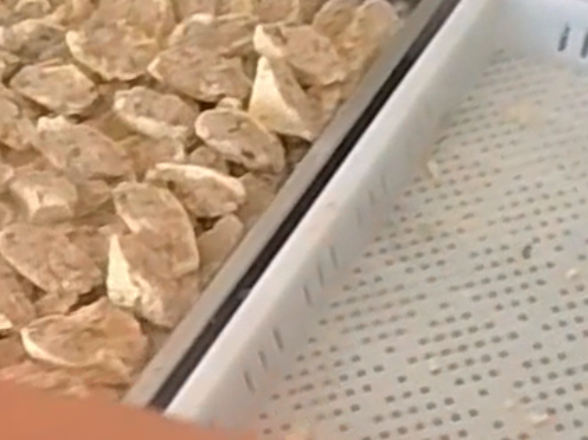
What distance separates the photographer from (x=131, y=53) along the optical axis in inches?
26.34

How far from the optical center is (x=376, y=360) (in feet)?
1.82

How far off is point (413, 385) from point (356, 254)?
0.09m

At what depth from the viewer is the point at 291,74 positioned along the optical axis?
62.7cm

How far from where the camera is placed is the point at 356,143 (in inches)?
23.52

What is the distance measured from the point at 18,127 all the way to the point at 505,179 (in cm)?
30.5

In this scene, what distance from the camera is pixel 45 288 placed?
0.55 meters

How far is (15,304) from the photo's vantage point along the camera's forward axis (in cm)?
53.9

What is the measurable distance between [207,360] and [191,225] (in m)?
0.09

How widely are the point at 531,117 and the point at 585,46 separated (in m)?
0.07

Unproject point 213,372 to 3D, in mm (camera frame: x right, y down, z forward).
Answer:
(-41, 77, 511)

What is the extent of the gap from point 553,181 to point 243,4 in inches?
9.83

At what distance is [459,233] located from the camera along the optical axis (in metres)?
0.61

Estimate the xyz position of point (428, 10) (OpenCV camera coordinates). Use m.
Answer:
(0.088, -0.139, 0.673)

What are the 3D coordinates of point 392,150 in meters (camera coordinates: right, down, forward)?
(0.057, -0.041, 0.602)

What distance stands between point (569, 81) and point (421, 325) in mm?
228

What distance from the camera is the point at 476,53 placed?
68.1 centimetres

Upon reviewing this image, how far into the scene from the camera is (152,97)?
615mm
